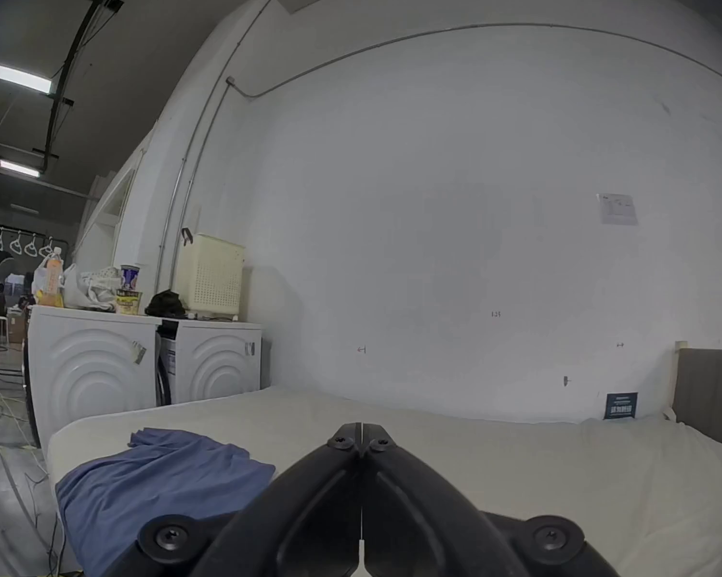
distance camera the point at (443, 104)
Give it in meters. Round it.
1.39
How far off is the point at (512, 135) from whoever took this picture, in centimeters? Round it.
118
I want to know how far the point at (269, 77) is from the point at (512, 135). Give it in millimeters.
2365
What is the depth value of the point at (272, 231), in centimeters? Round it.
181
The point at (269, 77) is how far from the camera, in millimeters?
2140
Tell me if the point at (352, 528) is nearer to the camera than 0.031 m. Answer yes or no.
no
